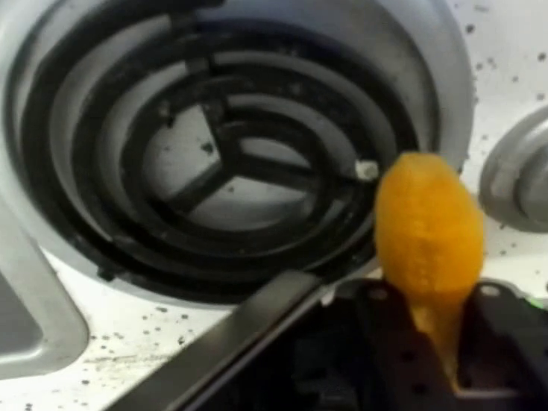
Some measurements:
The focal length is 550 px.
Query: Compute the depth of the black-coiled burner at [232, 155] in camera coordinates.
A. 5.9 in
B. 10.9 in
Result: A. 5.9 in
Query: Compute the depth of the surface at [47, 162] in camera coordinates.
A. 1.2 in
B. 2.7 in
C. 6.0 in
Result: C. 6.0 in
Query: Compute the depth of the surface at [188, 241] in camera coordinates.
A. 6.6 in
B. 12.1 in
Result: A. 6.6 in
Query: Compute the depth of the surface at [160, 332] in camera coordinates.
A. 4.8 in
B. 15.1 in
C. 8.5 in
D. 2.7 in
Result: C. 8.5 in
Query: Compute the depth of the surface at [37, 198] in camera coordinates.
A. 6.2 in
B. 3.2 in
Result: A. 6.2 in
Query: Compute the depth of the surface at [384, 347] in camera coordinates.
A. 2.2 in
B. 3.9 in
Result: B. 3.9 in
